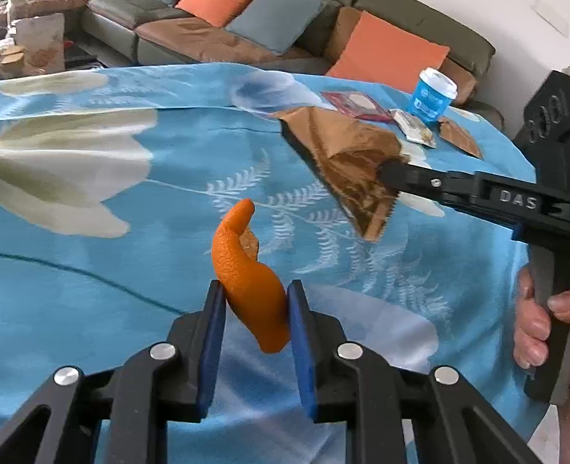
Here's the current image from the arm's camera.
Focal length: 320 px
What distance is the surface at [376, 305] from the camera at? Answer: about 0.186 m
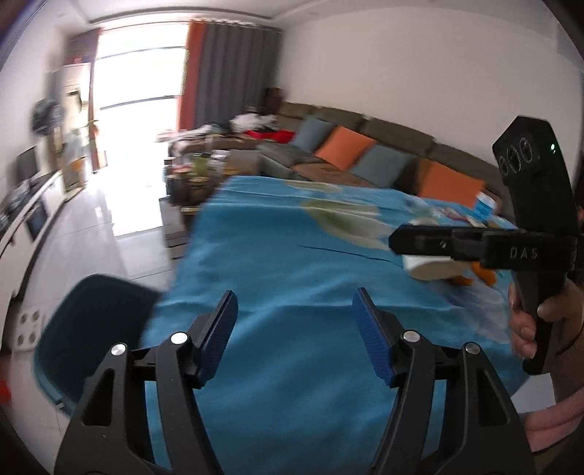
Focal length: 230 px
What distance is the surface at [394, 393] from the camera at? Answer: about 0.121 m
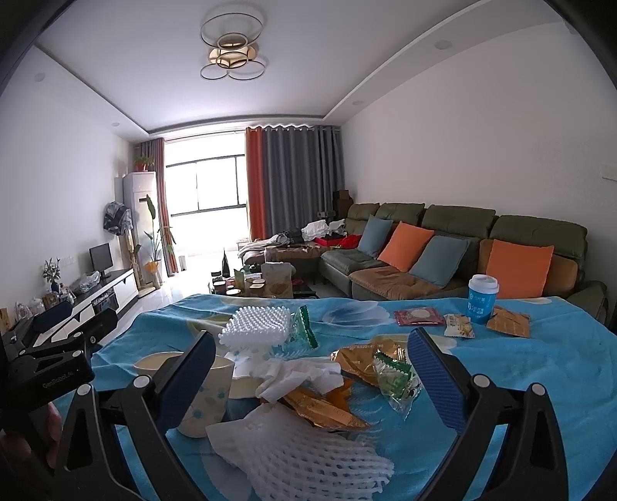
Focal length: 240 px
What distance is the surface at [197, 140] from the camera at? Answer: about 3.462 m
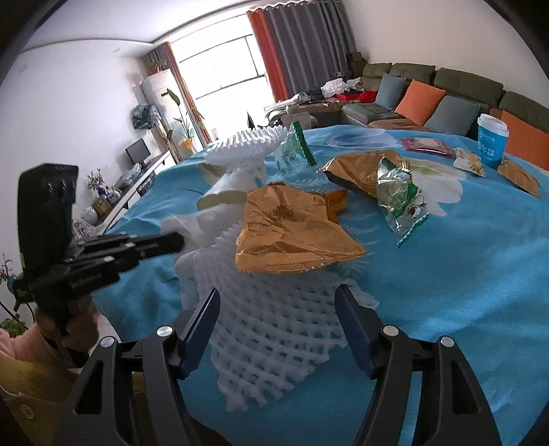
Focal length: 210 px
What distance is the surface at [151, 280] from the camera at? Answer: about 0.180 m
